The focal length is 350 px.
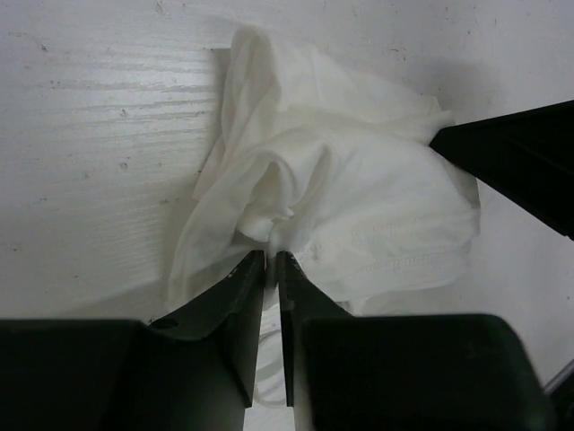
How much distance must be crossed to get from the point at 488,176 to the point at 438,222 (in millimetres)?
39

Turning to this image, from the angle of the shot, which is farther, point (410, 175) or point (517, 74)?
point (517, 74)

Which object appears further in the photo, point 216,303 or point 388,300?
point 388,300

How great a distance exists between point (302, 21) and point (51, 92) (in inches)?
4.43

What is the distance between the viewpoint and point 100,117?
0.412 ft

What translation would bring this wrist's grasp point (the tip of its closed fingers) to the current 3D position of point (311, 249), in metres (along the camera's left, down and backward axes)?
(-0.020, -0.003, -0.019)

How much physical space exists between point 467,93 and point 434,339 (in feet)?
0.843

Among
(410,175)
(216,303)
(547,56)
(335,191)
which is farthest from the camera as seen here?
(547,56)

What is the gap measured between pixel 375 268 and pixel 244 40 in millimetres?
132

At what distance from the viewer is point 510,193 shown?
0.586 feet

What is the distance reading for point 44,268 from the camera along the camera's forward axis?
0.121 meters

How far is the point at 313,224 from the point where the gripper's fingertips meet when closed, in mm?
26

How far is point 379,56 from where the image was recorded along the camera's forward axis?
0.633ft

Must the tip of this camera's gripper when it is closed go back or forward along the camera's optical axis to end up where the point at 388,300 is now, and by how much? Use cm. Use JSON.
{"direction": "forward", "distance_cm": 6.6}

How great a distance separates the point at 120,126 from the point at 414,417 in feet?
0.437

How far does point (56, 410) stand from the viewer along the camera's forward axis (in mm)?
29

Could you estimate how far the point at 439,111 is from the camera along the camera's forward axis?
0.219 meters

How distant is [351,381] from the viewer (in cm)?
3.0

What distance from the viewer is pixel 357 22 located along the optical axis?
0.599ft

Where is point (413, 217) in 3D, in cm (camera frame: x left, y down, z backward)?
(-7.7, -0.2, -20.1)

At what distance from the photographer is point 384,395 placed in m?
0.029

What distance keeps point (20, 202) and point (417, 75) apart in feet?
0.694

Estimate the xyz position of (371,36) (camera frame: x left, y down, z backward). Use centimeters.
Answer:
(-5.0, -10.0, -18.8)

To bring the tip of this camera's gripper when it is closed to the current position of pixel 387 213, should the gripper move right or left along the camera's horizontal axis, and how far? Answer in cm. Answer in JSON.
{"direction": "right", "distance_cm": 6.3}

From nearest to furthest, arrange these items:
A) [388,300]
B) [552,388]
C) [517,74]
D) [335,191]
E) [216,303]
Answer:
[216,303] → [335,191] → [388,300] → [517,74] → [552,388]

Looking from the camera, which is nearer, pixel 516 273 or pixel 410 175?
pixel 410 175

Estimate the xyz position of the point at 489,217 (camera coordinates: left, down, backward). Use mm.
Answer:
(-164, -2, -272)
